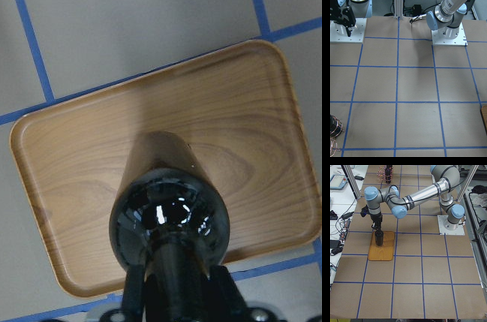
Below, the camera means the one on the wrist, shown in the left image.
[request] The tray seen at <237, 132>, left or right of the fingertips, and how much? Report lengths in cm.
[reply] right by 8.2 cm
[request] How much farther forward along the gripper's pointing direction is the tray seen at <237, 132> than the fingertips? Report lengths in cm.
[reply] 22.1 cm
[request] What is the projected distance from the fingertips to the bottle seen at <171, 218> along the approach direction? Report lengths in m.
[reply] 0.033 m
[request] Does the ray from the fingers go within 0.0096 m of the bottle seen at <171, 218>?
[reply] no
